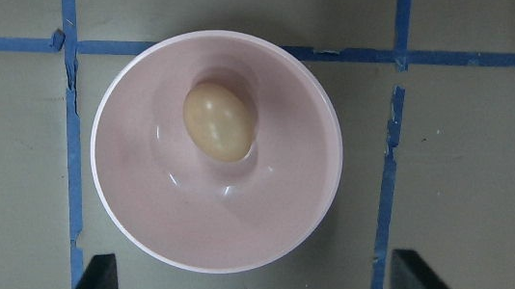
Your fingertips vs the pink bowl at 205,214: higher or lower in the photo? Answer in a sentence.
The fingertips are lower in the photo.
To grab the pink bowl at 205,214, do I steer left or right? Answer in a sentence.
The answer is left.
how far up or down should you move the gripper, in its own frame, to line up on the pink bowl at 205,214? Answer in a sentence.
You'd move 3.6 cm down.
